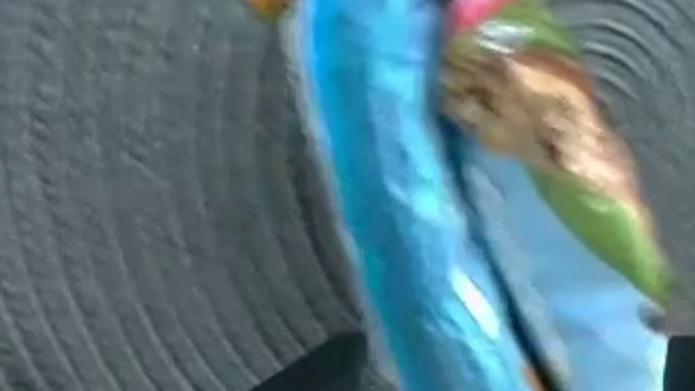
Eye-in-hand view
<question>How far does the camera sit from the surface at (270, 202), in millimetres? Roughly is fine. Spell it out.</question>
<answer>one hundred forty-two millimetres</answer>
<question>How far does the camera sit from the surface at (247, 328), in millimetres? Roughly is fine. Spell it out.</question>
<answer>one hundred forty-seven millimetres</answer>
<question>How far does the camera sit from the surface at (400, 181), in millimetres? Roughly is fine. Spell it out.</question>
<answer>one hundred sixteen millimetres</answer>
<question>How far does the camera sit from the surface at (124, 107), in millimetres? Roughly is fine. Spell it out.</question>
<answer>one hundred thirty-eight millimetres</answer>
